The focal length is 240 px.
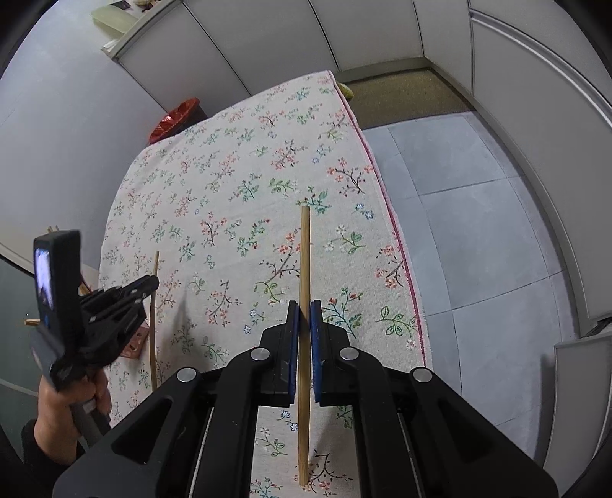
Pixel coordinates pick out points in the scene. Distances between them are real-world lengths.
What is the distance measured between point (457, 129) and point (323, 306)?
29.11 inches

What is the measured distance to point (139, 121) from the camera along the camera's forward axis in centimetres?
69.0

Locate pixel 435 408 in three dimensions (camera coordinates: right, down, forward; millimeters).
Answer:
(38, 46, 49)

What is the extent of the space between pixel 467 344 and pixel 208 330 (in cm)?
48.0

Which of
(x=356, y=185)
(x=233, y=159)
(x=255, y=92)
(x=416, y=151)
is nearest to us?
(x=356, y=185)

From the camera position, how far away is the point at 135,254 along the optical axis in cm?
38.1

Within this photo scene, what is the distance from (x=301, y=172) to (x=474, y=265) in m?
0.431

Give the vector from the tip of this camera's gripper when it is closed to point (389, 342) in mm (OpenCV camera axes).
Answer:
(66, 37, 42)

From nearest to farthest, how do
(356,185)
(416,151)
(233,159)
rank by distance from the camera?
(356,185), (233,159), (416,151)

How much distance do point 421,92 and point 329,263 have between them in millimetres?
888

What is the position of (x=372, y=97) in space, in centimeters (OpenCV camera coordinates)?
(26.3, -60.1, 76.1)

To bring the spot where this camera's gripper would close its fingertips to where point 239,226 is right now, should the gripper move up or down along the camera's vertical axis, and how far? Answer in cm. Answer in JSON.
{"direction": "up", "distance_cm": 6.6}

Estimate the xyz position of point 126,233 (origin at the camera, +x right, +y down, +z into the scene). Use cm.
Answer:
(-41.8, -3.9, 43.2)

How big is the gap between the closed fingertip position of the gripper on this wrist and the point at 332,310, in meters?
0.079

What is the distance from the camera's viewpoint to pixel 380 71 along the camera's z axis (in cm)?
77.1

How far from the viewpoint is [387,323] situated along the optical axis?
0.179m

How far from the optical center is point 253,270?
25.5 cm

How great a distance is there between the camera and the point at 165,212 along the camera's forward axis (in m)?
0.385

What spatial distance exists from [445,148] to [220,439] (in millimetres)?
767

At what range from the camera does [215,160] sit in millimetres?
377

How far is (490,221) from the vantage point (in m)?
0.446

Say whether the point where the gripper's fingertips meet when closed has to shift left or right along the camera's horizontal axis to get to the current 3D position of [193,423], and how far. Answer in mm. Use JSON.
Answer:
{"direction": "left", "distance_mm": 33}

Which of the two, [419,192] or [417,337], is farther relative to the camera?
[419,192]

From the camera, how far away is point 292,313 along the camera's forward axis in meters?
0.105

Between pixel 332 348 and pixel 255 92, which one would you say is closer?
pixel 332 348

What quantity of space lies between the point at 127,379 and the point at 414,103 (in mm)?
1108

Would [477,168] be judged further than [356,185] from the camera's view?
Yes
